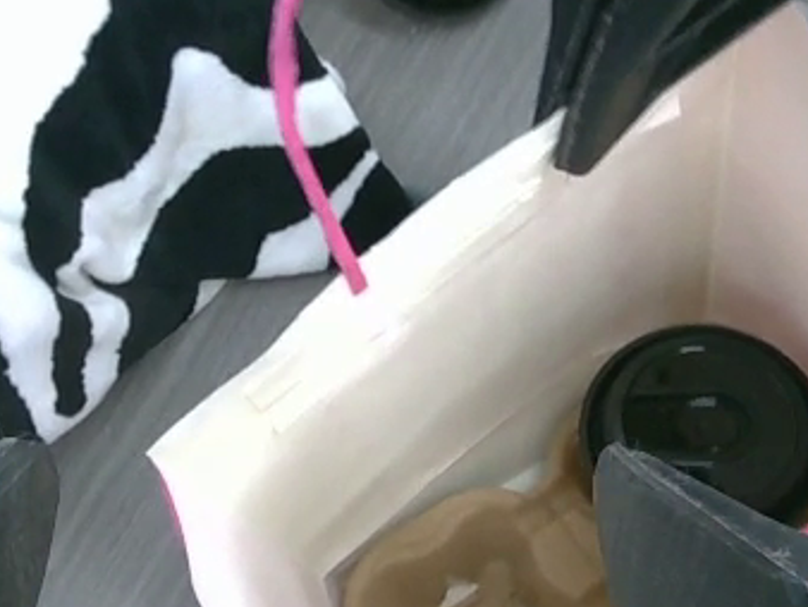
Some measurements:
Q1. Forward distance along the gripper's pointing direction, fingertips to the round black plastic lid at (x=706, y=400) (metres)?
A1. Roughly 0.119 m ahead of the tips.

Q2. The bag at (x=754, y=209) sideways from the fingers: how far (metres)?
A2. About 0.140 m to the right, I think.

Q3. distance camera the bag at (x=754, y=209)
(in metres)
A3. 0.309 m from the camera.

Q4. how much left or right till im lined up with the round black plastic lid at (x=706, y=400)
(in metres)
A4. From here, 0.135 m to the right.

